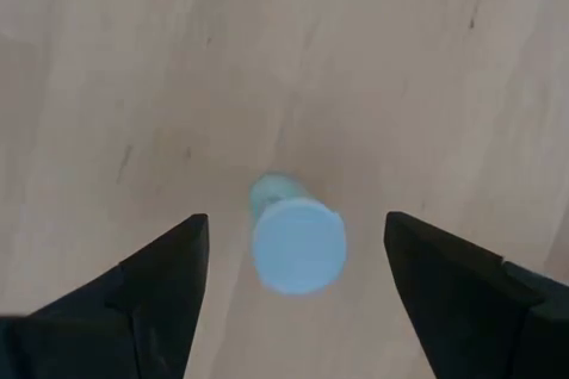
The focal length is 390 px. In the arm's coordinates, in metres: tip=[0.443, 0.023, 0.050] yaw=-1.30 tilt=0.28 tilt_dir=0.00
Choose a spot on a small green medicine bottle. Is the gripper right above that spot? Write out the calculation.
Small green medicine bottle: at (296, 242)
Where the gripper would land: (305, 233)
Error right in the image: about -0.003 m
Error up in the image: about -0.001 m
Image right, in the arm's axes = (cos(yaw), sin(yaw)) = (cos(-1.30), sin(-1.30)) = (0.267, -0.964)
Image up, in the arm's axes = (-sin(yaw), cos(yaw)) = (0.964, 0.267)
Move = error right * image right + error up * image up = -0.003 * (0.267, -0.964) + (-0.001) * (0.964, 0.267) = (-0.002, 0.003) m
Goal = tip + move = (0.443, 0.023) + (-0.002, 0.003) = (0.441, 0.026) m
Length of the move = sqrt((-0.002)^2 + 0.003^2) = 0.004 m
Lined up (within 0.02 m)? 0.004 < 0.02, so yes
